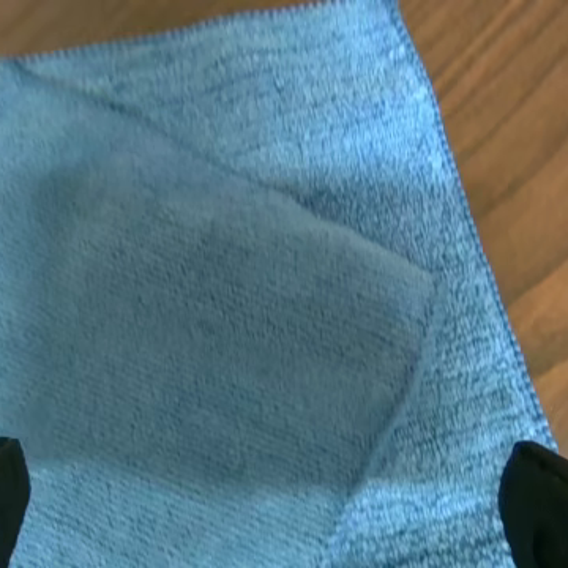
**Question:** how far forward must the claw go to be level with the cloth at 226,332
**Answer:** Around 0.060 meters to go.

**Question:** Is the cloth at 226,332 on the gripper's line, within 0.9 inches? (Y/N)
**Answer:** Y

